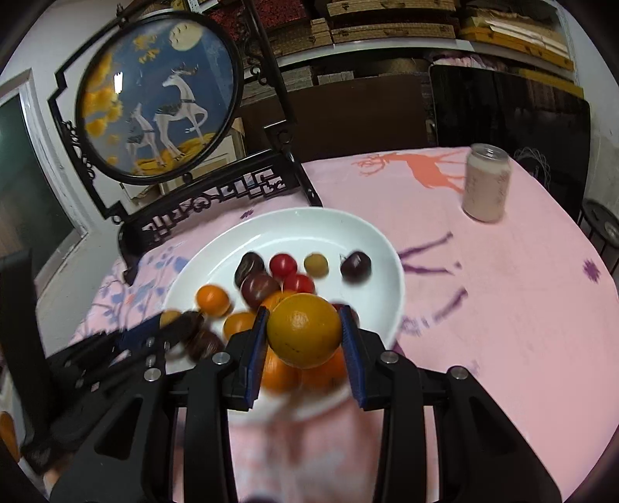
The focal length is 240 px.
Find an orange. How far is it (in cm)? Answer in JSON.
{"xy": [305, 336], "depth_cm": 10.3}
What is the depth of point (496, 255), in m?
0.206
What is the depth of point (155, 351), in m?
0.118
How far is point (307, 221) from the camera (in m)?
0.300
